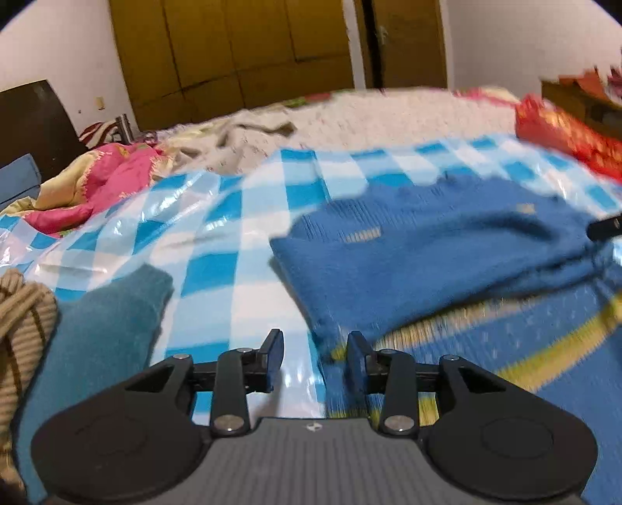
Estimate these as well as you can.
From the lens, point x=169, y=220 is about 36.5 centimetres away.
From the lens, point x=505, y=192 is about 29.4 centimetres away.
From the lens, point x=395, y=140 is about 51.1 centimetres away.
From the lens, point x=259, y=25 is about 145.7 centimetres away.
From the lens, point x=235, y=330 is about 20.6 centimetres away.
From the lens, point x=332, y=168 is about 39.2 centimetres away.
The z-distance from the camera to point x=361, y=341 is 12.8 centimetres.
